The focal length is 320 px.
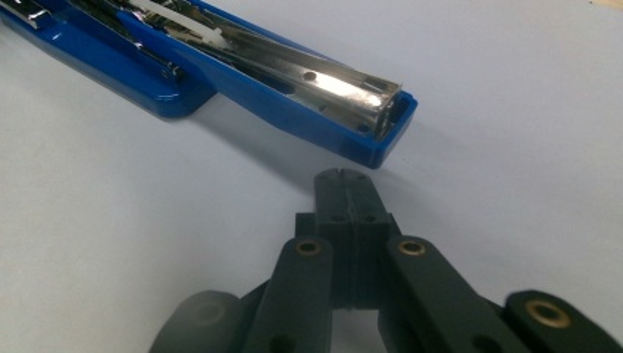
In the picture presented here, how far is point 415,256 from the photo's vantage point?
0.07 metres

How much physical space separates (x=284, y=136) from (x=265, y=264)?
52mm

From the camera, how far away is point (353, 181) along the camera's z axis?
0.09 meters

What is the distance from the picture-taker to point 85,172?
121 mm

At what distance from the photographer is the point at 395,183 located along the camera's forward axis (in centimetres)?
12.2

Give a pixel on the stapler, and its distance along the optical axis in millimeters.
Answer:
(368,136), 91 millimeters

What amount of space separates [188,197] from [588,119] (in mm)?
173

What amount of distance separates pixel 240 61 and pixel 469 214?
0.10 metres

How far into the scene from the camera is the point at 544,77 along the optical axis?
15.4 centimetres

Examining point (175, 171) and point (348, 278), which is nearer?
point (348, 278)

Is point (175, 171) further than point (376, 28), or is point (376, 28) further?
point (376, 28)

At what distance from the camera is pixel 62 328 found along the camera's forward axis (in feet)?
0.31

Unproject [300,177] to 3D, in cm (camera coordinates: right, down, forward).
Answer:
(-0.4, 0.1, 12.2)

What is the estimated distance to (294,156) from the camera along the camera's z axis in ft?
0.42

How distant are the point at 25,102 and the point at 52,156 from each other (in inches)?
1.42

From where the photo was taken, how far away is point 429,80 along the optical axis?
15.1cm

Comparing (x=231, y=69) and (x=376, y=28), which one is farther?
(x=376, y=28)

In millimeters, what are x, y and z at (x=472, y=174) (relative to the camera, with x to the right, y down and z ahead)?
(63, -1, 125)
